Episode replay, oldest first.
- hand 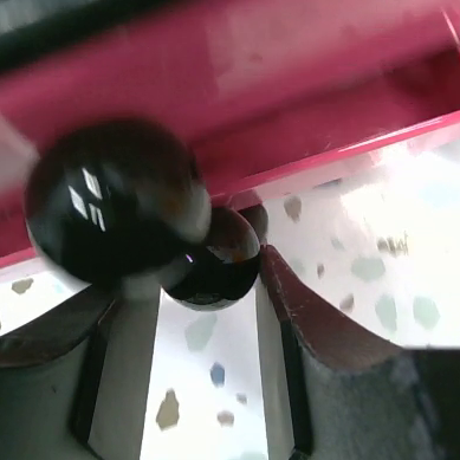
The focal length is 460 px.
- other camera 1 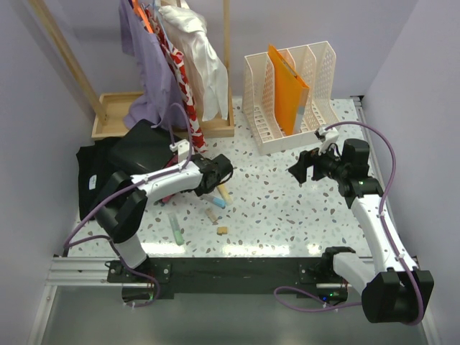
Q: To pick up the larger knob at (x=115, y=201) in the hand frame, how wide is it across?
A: Approximately 3.0 cm.
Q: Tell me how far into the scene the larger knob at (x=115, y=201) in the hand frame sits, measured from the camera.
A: Approximately 6.9 cm.
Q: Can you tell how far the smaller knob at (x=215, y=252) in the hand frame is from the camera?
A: Approximately 12.4 cm.
